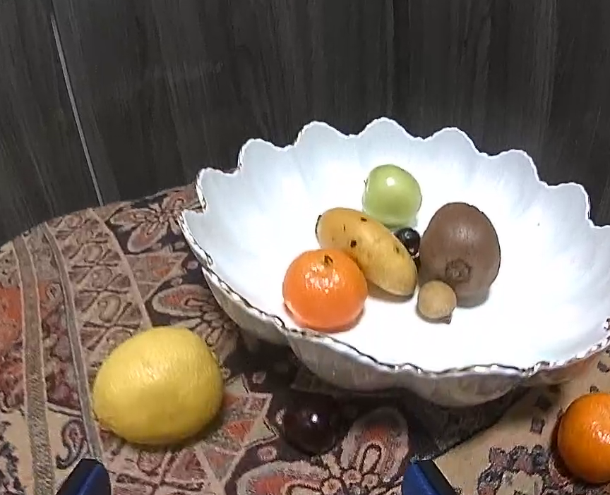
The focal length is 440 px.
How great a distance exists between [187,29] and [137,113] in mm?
117

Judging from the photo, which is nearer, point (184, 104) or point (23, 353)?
point (23, 353)

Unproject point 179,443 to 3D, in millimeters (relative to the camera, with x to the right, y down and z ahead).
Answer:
(-60, 93, 187)

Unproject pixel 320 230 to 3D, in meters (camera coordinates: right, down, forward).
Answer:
(0.010, -0.011, 0.280)

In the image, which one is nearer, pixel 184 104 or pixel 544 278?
pixel 544 278

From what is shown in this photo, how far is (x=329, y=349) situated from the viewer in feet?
0.507

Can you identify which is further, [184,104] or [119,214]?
[184,104]

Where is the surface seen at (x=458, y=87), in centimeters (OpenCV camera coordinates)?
(20.4, -22.0, 52.7)

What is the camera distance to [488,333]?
24.6 cm

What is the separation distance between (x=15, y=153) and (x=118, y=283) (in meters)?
0.254

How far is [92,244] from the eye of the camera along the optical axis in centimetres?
35.0

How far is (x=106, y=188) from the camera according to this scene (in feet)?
1.596

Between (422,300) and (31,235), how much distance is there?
0.370 metres

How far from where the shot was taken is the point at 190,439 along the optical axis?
0.623ft

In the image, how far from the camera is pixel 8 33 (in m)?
0.341

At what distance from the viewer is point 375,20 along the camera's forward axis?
574 mm

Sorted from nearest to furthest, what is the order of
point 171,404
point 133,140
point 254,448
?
point 171,404 → point 254,448 → point 133,140

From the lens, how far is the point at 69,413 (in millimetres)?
201

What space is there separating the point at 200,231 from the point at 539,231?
0.254 m

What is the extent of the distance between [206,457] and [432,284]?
0.527ft

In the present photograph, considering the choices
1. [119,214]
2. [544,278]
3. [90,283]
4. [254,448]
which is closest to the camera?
[254,448]

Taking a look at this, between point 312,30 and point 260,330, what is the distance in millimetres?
475

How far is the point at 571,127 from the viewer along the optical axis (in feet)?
1.316
